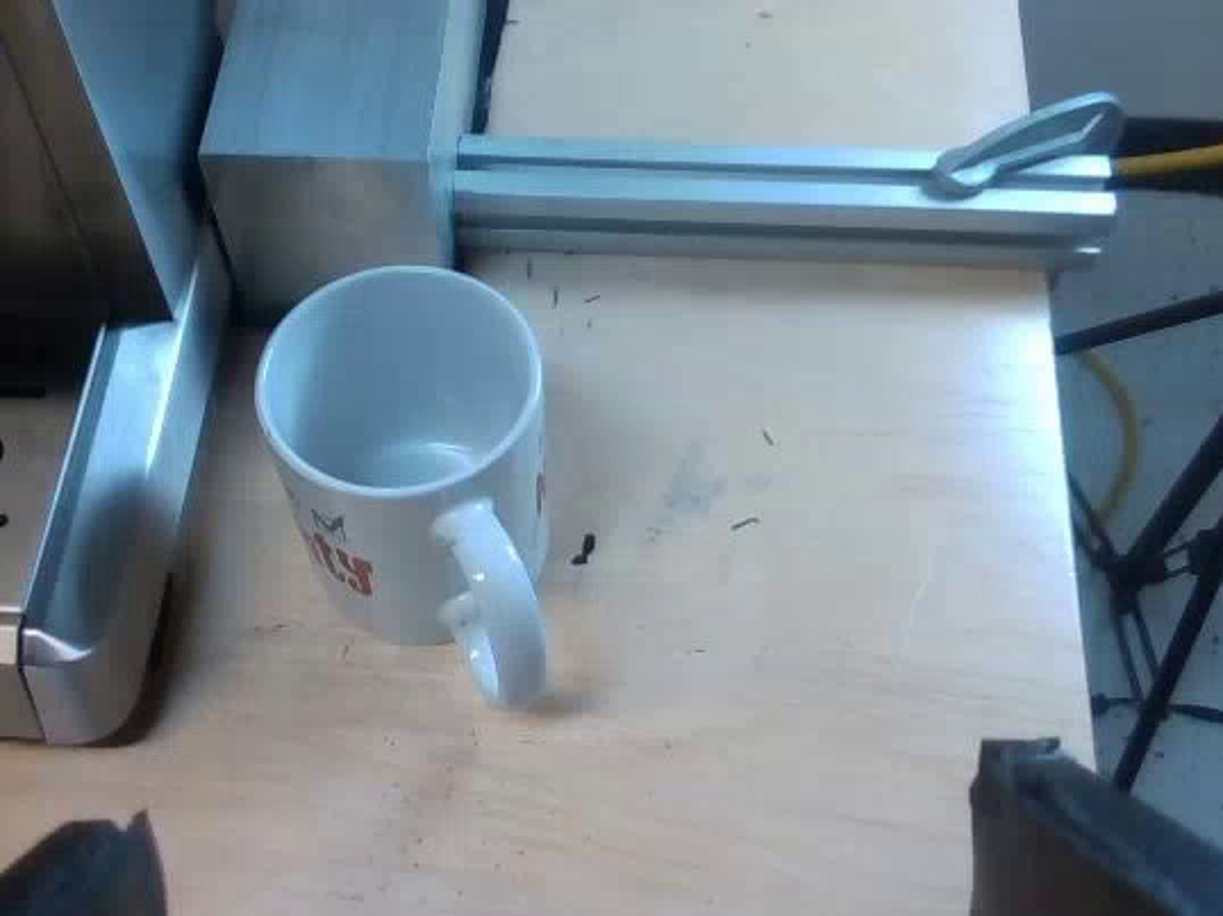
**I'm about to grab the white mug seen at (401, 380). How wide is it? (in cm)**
7.4

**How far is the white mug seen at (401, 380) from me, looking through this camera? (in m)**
0.446

